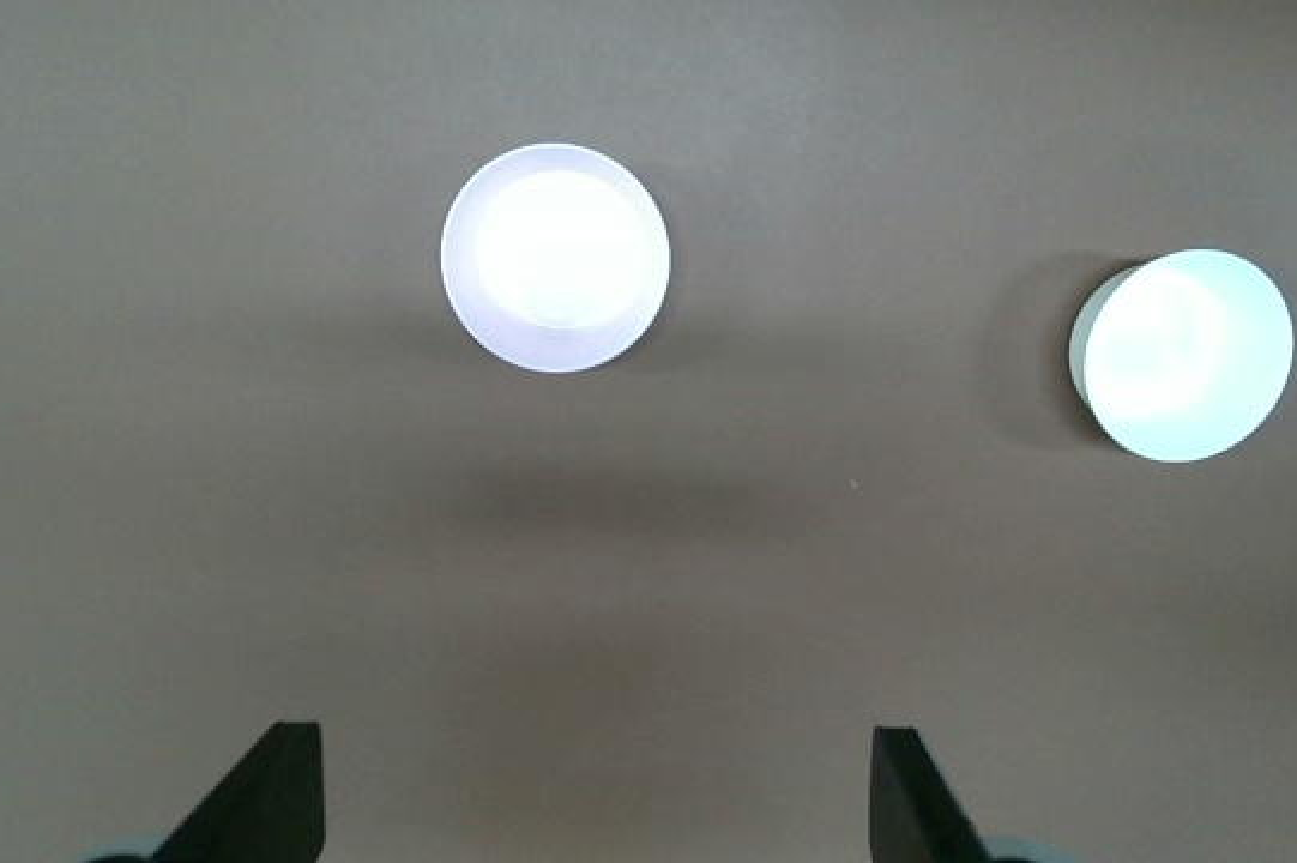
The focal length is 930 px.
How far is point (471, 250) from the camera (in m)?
0.527
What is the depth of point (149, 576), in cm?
56.9
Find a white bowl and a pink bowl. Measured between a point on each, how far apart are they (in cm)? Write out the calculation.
White bowl: pixel (1185, 353), depth ≈ 54.3 cm
Pink bowl: pixel (557, 257), depth ≈ 53.7 cm
Offset across the image ≈ 37.2 cm
Depth offset = 54.3 - 53.7 = 0.6 cm
Total distance = √(offset across the image² + depth offset²) = √(37.2² + 0.6²) = 37.2 cm
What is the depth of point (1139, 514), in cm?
58.5
